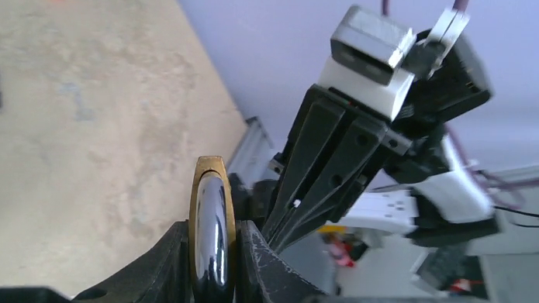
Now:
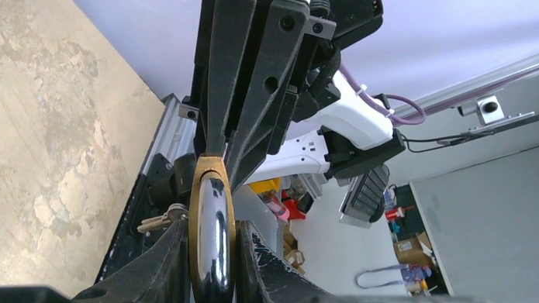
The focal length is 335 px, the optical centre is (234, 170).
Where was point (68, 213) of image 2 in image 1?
[146, 215]
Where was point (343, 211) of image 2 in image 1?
[417, 272]
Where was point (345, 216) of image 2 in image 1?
[418, 278]
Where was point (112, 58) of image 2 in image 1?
[209, 74]
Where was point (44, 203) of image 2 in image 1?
[127, 200]
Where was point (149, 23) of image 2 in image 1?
[250, 46]
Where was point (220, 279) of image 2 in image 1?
moved
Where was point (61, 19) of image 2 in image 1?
[173, 32]
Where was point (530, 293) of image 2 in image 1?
out of view
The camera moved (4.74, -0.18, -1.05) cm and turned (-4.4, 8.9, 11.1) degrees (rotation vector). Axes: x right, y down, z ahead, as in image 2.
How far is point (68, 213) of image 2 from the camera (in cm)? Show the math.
In image 1: (146, 215)
Lens distortion: small
Without the rotation = (146, 215) rotated by (4.4, -8.9, -11.1) degrees = (98, 213)
Parallax in x = 98 - 68 = 30 px
Pixels from centre = 98 - 234 = -136 px
Depth = (focal length × move right - pixels from centre × move ahead) / parallax = (335 × 4.74 - (-136) × (-1.05)) / 30 = (1587.9 - 142.8) / 30 = 1445.1 / 30 = 48.2 cm
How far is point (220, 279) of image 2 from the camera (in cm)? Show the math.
In image 1: it moved, so can't triangulate
Depth ≈ 9.8 cm
